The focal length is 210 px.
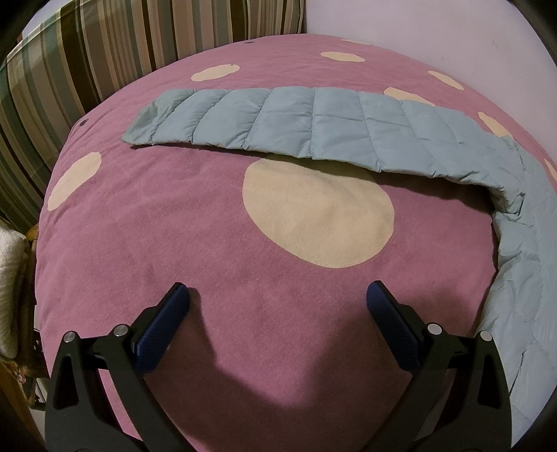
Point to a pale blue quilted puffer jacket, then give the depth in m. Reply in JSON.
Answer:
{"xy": [313, 128], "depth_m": 0.169}

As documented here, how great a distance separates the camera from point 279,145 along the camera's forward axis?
0.158 metres

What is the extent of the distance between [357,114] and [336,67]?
22.7 cm

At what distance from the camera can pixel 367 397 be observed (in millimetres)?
71

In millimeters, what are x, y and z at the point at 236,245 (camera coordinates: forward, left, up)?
(121, 23, -11)

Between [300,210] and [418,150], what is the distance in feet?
0.394

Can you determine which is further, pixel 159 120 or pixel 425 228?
pixel 159 120

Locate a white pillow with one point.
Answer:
(10, 284)

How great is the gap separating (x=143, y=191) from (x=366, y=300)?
0.178m

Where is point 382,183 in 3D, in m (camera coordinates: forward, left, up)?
(0.144, -0.078, 0.032)

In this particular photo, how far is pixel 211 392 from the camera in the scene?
0.077m

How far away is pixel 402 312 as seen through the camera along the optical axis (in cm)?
7.4

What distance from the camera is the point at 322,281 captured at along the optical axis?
0.352 ft

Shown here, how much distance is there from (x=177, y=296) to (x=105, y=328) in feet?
0.220

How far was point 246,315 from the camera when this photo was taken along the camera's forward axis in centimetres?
9.9

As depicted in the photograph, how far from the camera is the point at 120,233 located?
5.11 inches

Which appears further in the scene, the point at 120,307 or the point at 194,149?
the point at 194,149

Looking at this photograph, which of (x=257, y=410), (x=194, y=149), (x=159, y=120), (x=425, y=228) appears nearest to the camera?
(x=257, y=410)

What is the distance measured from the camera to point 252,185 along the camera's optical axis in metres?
0.146

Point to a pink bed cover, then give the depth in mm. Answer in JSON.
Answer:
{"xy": [173, 226], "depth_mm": 131}
